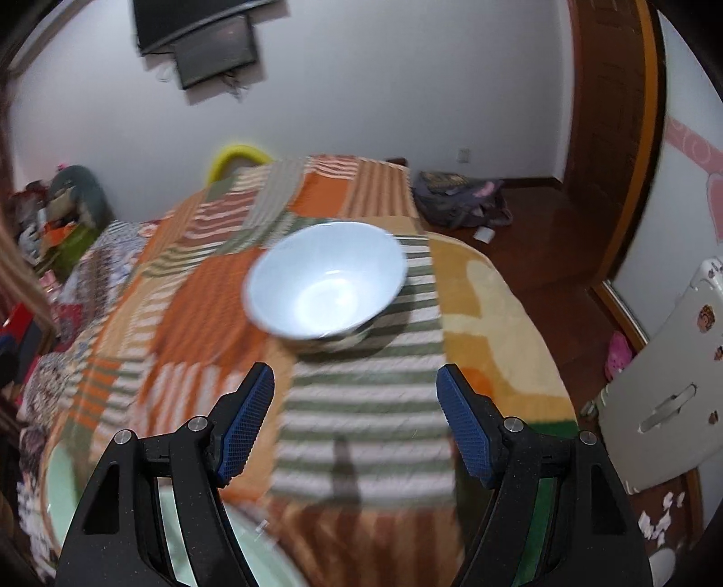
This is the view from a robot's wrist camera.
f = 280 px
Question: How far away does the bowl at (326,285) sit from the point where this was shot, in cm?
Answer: About 29.2 cm.

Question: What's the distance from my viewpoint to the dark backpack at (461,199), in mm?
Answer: About 1201 mm.

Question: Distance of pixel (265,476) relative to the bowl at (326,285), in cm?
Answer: About 19.4 cm.

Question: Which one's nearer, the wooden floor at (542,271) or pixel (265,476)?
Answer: Pixel (265,476).

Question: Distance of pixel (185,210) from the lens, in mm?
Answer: About 640 mm.

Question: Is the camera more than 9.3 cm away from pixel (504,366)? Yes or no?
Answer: Yes.

